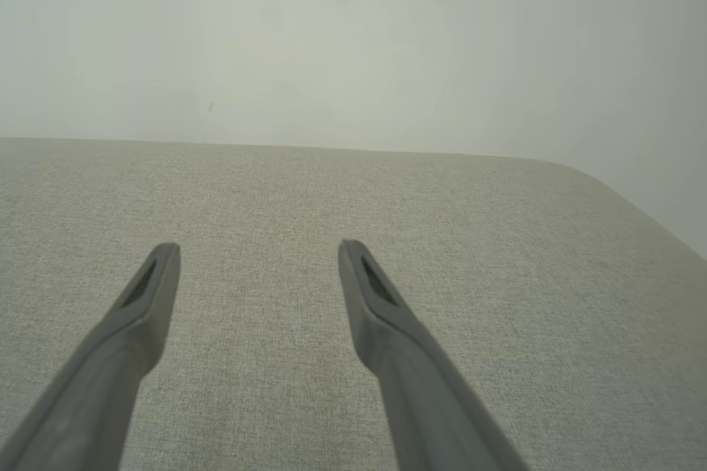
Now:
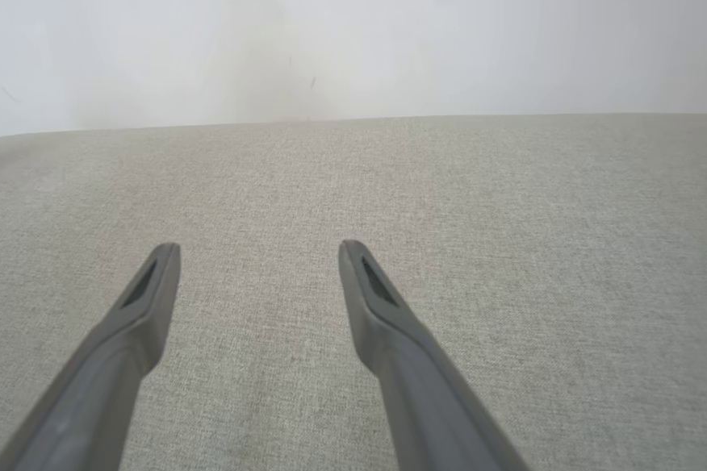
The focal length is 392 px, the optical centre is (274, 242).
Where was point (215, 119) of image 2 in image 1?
[114, 134]
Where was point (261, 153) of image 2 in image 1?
[146, 171]
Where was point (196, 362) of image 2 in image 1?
[56, 354]
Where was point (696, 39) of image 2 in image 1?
[518, 98]
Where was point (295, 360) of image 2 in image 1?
hidden
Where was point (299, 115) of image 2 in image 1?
[196, 137]
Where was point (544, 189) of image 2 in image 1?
[370, 213]
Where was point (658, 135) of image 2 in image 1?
[469, 173]
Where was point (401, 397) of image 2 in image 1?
on the gripper
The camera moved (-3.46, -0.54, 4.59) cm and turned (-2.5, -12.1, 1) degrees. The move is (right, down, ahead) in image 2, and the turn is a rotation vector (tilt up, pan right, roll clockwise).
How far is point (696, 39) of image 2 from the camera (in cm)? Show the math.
In image 1: (518, 98)
Lens distortion: too large to triangulate
Depth ≈ 45.8 cm
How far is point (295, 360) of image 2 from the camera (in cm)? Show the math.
In image 1: hidden, so can't triangulate
Depth ≈ 19.0 cm
